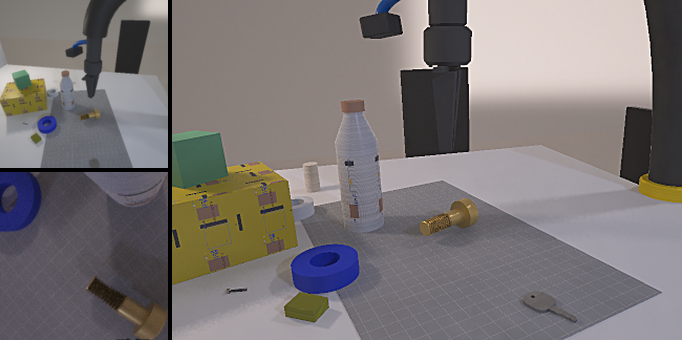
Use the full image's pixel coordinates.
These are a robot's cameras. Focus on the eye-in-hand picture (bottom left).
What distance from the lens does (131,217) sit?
0.240 m

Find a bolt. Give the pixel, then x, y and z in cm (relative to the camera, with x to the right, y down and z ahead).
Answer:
(131, 309), at (4.4, 5.0, 22.3)

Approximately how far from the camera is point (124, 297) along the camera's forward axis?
0.231 metres

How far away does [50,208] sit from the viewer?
259mm

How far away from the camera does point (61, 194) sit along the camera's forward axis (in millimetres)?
254

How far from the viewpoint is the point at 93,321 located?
0.263 meters

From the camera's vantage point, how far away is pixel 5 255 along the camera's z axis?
278mm

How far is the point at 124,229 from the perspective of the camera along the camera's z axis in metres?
0.243

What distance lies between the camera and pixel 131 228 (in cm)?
24.1
